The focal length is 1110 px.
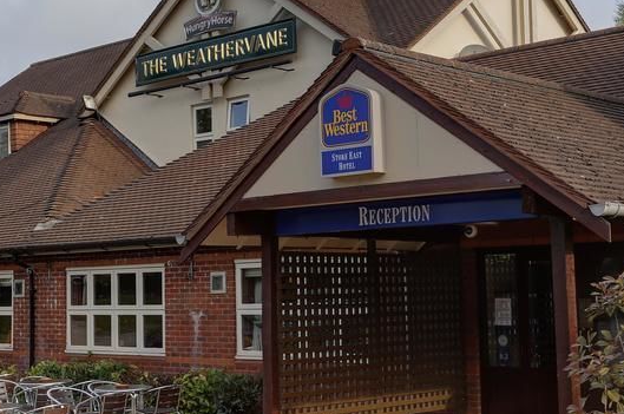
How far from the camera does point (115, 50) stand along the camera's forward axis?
3250 centimetres

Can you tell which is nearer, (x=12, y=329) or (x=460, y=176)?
(x=460, y=176)

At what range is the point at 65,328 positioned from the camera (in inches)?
771

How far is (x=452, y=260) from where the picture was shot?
545 inches

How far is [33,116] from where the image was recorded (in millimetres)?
27206

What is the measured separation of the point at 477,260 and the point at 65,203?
10050 millimetres

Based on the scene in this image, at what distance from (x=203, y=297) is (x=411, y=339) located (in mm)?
5007

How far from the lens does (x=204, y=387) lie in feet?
53.0

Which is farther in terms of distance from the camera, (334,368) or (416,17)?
(416,17)

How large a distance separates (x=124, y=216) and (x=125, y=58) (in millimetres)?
6239

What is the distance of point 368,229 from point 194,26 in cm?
1195

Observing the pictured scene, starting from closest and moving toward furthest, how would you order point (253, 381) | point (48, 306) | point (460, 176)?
point (460, 176)
point (253, 381)
point (48, 306)

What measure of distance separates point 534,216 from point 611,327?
3.45m

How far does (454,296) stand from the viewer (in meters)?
13.8

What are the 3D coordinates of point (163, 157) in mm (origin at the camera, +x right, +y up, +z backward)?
(-3108, 1036, -23126)

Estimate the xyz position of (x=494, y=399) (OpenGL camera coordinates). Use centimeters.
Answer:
(220, -232, -1364)

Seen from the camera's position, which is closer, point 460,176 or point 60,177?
point 460,176

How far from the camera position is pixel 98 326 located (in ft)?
62.8

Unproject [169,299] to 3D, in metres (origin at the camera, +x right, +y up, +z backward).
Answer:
(-2.29, -1.47, -17.75)

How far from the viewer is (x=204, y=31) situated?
22.0 m

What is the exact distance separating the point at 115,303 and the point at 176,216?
2.36 metres

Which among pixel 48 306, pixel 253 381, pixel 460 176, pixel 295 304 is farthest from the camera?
pixel 48 306

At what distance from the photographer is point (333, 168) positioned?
10.7m
